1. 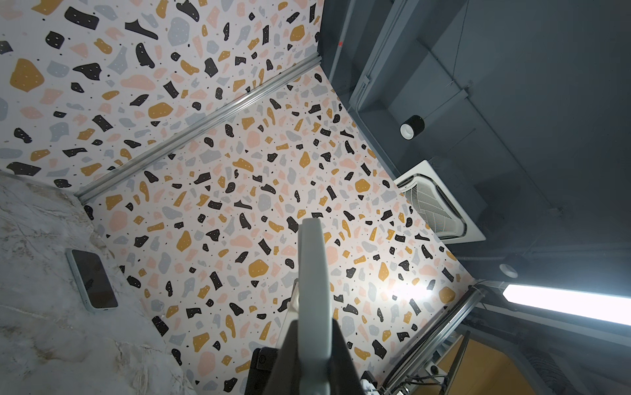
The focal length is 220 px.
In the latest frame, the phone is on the left.
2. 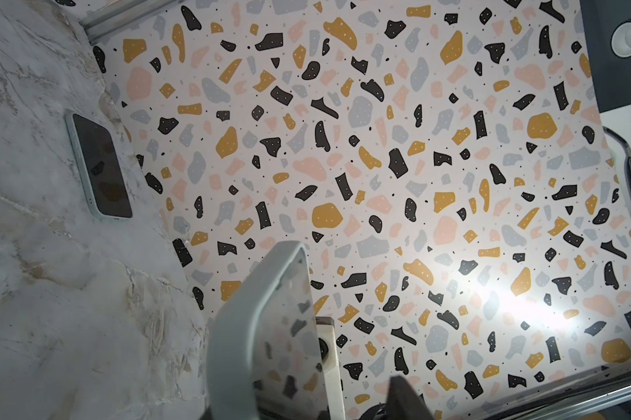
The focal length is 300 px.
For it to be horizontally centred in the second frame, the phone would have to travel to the right.
